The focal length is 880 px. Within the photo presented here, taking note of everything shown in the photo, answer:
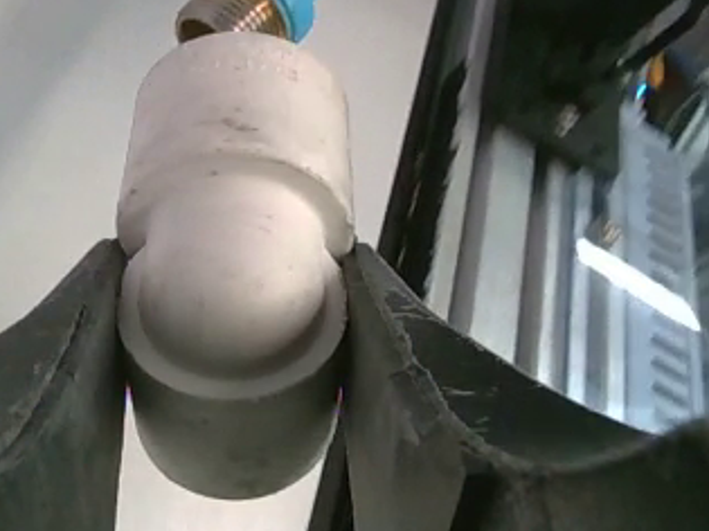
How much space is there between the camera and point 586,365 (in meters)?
0.346

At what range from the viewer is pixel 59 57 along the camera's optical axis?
28.1 centimetres

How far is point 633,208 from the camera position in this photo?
412 millimetres

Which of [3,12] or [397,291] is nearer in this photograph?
[397,291]

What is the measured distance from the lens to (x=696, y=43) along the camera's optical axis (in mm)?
533

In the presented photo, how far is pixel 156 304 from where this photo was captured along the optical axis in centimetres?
11.7

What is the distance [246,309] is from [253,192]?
0.017m

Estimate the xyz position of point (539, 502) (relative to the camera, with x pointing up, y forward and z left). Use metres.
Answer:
(-0.013, 0.051, -0.010)

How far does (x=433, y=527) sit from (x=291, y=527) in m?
0.187

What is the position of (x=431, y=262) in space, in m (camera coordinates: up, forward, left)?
(0.002, 0.330, -0.027)

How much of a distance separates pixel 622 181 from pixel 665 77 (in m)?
0.109

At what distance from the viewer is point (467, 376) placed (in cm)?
9.3

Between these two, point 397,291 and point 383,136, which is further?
point 383,136

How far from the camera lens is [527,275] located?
1.180ft

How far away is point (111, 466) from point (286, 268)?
0.116 ft

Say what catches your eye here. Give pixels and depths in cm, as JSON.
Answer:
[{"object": "pipe fitting", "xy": [237, 271], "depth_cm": 11.5}]

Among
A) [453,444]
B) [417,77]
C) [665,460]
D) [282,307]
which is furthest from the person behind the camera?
[417,77]

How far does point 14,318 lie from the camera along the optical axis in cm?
23.5
